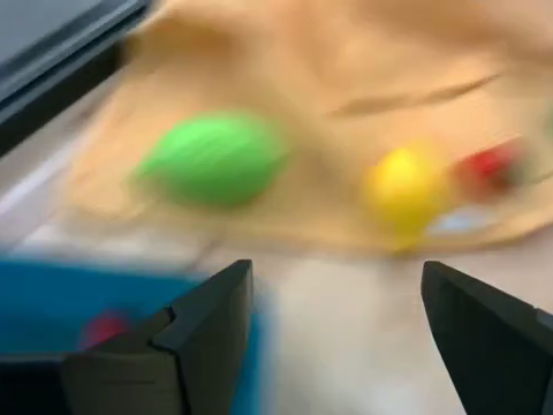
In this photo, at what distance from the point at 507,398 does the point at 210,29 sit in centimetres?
24.3

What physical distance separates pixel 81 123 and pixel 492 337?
26.2cm

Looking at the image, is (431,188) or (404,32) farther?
(404,32)

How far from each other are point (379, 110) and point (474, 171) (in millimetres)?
79

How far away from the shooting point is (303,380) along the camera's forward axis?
18.5 cm

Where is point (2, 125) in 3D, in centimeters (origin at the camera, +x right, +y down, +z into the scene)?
(-16.1, -4.9, 23.2)

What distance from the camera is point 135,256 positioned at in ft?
0.70

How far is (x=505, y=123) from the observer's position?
255mm

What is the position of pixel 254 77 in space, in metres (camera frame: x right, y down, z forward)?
(-0.014, -0.083, 0.241)

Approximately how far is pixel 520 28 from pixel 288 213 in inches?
9.36

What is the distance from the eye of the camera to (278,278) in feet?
0.69

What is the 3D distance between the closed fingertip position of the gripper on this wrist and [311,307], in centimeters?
10.1

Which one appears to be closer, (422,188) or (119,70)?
(422,188)

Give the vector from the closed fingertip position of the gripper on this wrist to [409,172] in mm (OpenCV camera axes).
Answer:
(55, -40, 93)

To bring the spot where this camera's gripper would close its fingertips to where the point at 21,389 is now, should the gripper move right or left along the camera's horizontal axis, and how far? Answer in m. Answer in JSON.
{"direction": "left", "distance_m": 0.043}

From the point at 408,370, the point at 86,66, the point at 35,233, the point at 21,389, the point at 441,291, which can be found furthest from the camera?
the point at 86,66

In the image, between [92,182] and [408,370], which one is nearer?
[408,370]

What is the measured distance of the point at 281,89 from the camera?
22.5cm

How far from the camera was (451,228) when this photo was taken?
0.729 feet

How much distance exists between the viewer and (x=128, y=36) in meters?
0.27

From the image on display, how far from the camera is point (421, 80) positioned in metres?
0.28

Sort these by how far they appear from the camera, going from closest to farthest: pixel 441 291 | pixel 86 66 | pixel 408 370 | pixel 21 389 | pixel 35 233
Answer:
1. pixel 21 389
2. pixel 441 291
3. pixel 408 370
4. pixel 35 233
5. pixel 86 66

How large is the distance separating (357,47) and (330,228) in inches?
5.70

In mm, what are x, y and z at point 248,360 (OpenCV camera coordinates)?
(-14, 76, 187)

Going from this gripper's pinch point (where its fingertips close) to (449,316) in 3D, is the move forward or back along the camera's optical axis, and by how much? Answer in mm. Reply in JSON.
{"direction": "back", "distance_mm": 23}

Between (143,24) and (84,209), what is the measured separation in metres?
0.13

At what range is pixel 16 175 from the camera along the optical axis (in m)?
0.23
